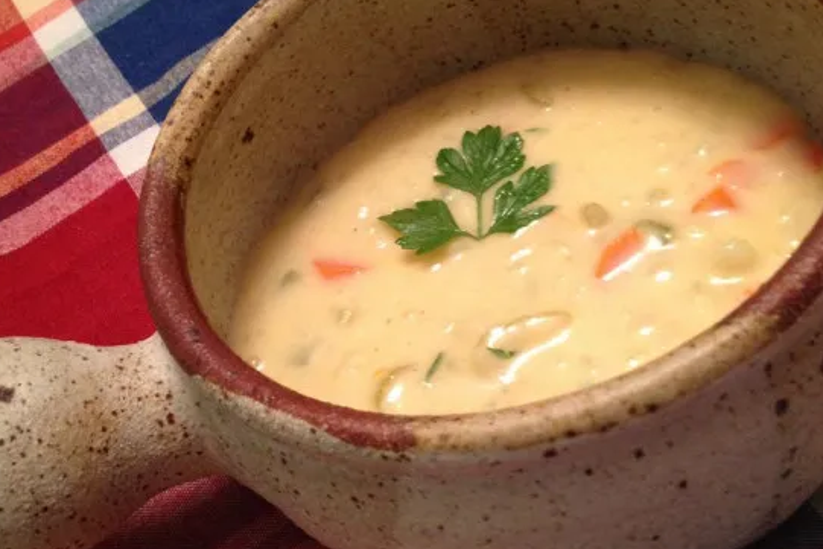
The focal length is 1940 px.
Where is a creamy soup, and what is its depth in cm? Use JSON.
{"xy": [533, 247], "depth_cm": 34.8}
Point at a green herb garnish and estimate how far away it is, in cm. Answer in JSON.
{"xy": [476, 181], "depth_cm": 36.6}
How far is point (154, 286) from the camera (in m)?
0.316
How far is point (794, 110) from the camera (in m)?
0.357
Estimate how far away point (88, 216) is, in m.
0.426
